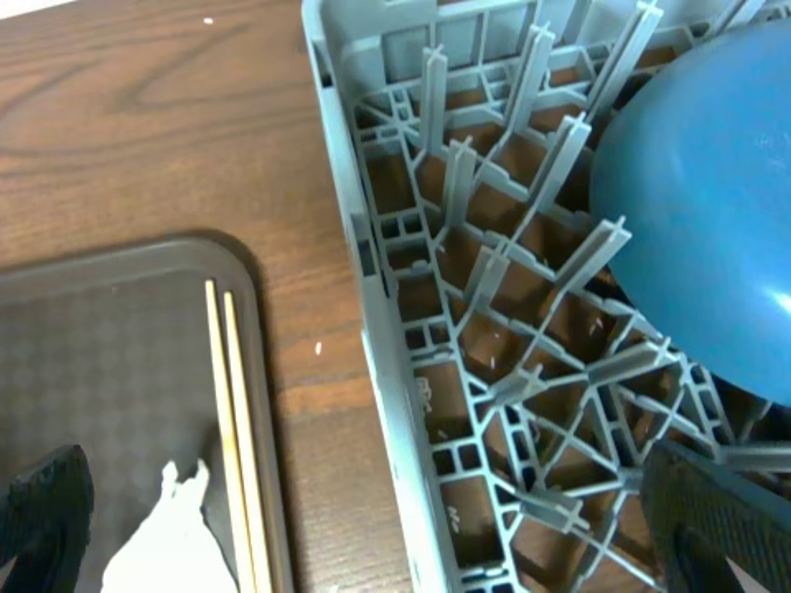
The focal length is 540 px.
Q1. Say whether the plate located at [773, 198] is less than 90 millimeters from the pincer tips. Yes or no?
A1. no

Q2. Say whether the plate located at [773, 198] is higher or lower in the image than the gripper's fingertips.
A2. higher

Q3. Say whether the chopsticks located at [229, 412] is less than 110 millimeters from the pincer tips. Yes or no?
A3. no

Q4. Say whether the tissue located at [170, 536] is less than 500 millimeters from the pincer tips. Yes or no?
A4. yes

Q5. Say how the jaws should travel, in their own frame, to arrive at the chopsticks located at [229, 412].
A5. left 80 millimeters, down 115 millimeters and forward 174 millimeters

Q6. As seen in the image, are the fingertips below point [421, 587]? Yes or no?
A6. no

